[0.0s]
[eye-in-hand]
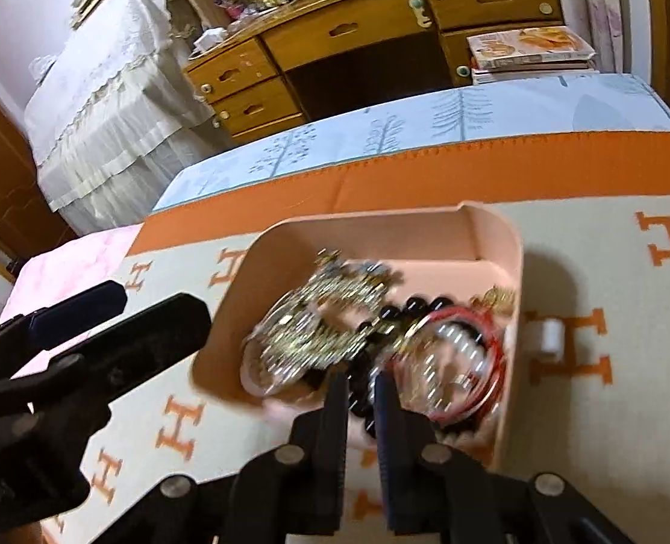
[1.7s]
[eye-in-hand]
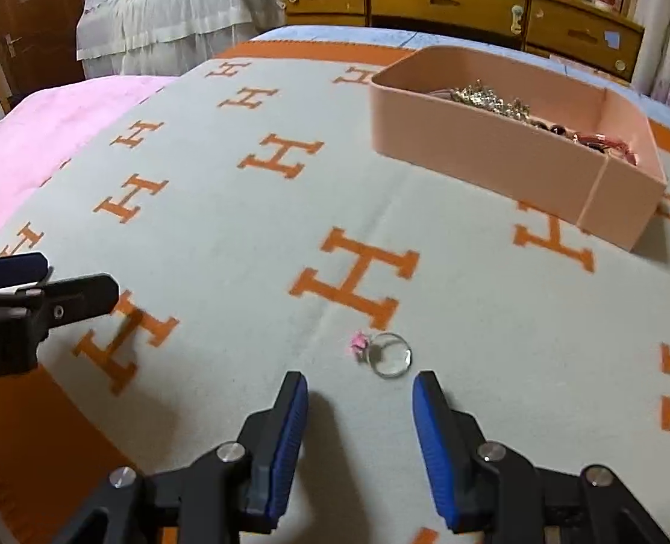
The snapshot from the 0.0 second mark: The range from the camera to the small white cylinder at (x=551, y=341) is 13.9cm.
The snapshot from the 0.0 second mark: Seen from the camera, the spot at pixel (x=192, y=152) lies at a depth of 127.6cm.
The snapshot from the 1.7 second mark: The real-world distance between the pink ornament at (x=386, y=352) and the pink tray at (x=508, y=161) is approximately 12.0cm.
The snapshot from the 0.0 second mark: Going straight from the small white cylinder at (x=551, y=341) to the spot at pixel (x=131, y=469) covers 31.0cm.
